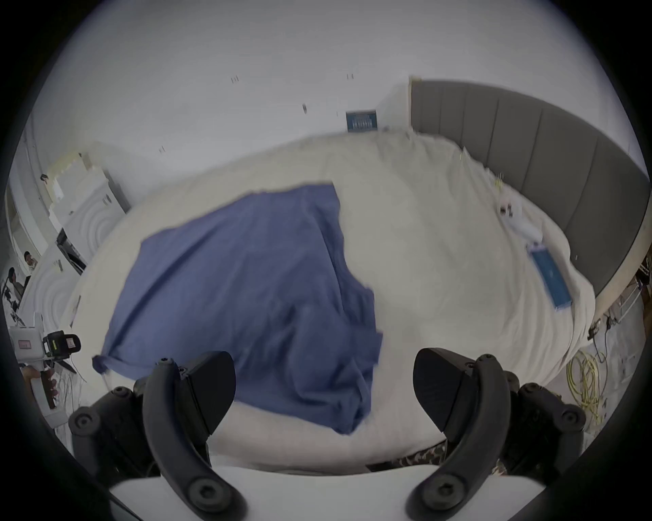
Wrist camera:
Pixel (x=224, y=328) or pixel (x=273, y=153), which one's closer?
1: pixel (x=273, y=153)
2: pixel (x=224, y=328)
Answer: 2: pixel (x=224, y=328)
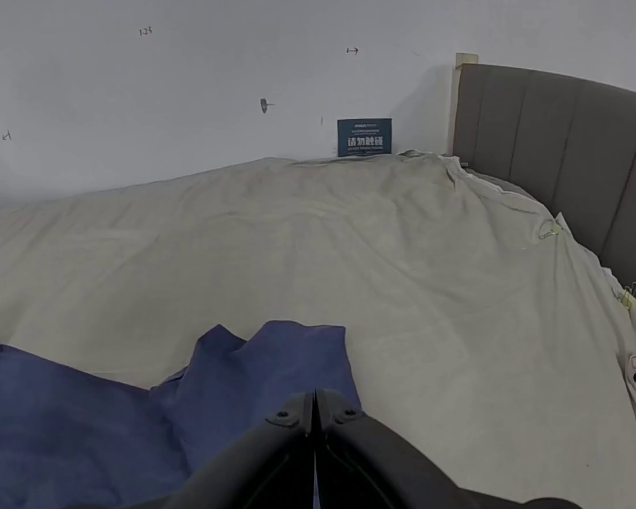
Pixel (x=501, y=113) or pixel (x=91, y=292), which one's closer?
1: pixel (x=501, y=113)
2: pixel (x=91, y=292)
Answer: 2: pixel (x=91, y=292)
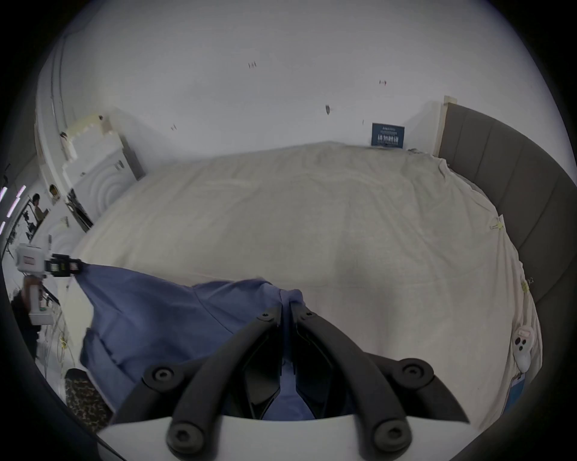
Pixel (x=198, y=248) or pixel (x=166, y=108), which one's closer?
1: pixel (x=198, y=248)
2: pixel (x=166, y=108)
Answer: 1: pixel (x=198, y=248)
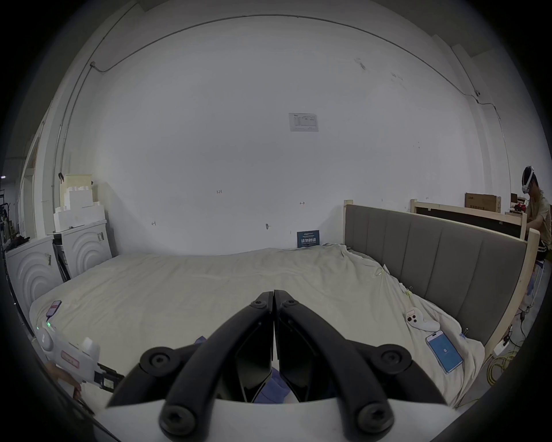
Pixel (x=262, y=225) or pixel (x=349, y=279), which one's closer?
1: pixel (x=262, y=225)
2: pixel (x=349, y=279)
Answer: 2: pixel (x=349, y=279)
